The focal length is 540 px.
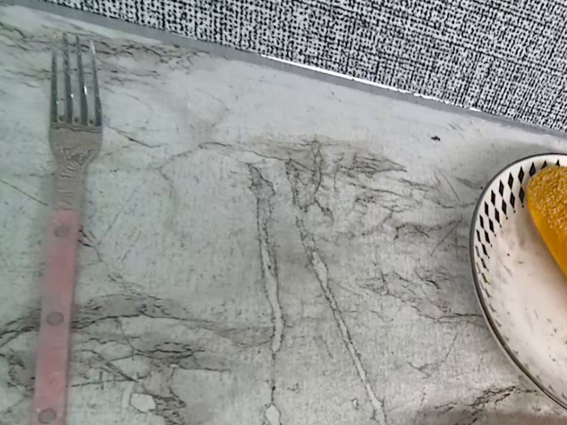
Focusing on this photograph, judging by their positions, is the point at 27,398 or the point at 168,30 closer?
the point at 27,398

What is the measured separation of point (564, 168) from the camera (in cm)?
33.7

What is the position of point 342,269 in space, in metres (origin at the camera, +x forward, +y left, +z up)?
(0.341, -0.036, -0.033)

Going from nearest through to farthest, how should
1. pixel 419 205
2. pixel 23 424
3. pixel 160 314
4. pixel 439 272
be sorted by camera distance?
pixel 23 424
pixel 160 314
pixel 439 272
pixel 419 205

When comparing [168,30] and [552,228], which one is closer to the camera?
[552,228]

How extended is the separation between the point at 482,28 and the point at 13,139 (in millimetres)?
306

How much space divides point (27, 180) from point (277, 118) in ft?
0.463

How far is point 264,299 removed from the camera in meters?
0.325

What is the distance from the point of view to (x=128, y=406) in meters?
0.288

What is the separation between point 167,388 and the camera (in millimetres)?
294

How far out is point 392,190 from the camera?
1.244ft

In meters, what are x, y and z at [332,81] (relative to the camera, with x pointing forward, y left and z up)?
(0.429, -0.040, 0.087)

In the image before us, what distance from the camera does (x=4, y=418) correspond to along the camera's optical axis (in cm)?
28.2

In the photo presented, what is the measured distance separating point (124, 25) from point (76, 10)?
28 mm

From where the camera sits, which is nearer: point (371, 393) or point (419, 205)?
point (371, 393)

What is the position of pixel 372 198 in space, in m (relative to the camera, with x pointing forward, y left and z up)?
(0.374, -0.060, 0.009)

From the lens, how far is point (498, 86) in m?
0.448

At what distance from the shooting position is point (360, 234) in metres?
0.357

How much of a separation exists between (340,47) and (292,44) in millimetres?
35

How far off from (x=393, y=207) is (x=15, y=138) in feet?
0.681

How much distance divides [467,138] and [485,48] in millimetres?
69

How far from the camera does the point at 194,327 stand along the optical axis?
0.313 meters

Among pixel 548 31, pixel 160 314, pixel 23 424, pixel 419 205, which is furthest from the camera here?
pixel 548 31
